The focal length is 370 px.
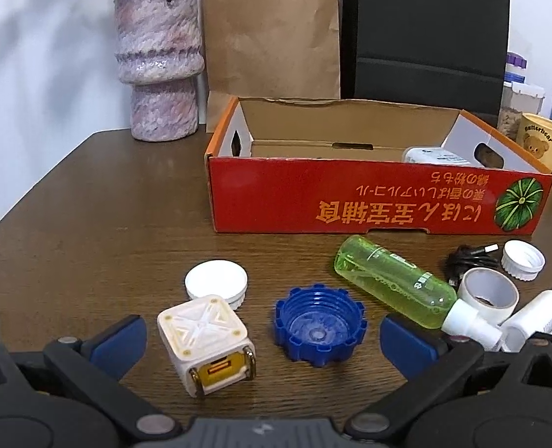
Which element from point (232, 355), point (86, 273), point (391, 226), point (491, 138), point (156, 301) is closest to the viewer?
point (232, 355)

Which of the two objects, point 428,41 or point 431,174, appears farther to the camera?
point 428,41

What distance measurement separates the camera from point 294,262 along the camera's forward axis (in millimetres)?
286

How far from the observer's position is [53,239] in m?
0.308

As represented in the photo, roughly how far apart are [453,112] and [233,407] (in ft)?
1.604

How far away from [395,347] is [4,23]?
812 mm

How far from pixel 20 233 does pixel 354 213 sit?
333mm

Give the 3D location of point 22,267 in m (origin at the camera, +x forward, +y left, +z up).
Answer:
(0.269, 0.226, -0.038)

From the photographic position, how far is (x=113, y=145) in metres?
0.525

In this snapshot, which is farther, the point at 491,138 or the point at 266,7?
the point at 266,7

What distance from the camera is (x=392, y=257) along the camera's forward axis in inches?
9.41

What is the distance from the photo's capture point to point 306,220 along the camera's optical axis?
1.015 feet

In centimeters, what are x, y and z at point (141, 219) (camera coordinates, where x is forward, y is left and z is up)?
(34.0, 13.1, 0.5)

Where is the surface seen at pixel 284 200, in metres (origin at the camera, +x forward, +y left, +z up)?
(0.298, -0.007, 0.019)

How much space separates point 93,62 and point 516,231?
27.34 inches

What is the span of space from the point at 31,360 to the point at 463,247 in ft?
0.987

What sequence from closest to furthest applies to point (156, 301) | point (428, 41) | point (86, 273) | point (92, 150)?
point (156, 301) → point (86, 273) → point (428, 41) → point (92, 150)

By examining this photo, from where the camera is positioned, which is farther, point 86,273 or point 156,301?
point 86,273

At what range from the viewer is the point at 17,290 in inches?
9.57

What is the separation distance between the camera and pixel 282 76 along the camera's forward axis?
0.520 m

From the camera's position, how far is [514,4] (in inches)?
19.84

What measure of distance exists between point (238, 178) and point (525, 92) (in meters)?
0.530

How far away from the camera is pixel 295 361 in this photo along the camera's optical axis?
0.201m
